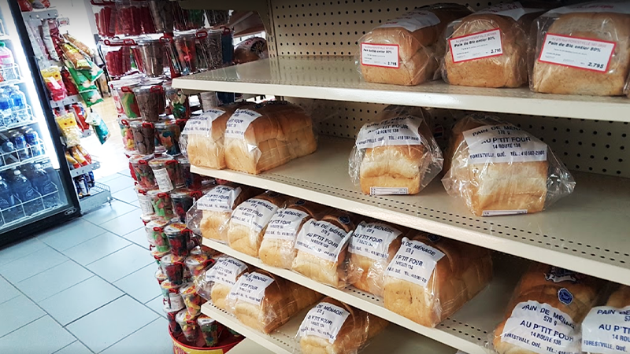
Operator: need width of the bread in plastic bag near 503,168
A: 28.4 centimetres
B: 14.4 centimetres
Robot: B
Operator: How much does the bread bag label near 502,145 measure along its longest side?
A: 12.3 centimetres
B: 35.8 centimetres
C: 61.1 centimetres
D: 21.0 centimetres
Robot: A
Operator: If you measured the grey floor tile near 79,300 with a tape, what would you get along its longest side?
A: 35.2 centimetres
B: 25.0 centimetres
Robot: B
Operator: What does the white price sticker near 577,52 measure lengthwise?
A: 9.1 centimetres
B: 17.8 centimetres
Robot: A
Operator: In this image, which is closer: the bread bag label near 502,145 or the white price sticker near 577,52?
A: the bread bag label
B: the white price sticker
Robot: B
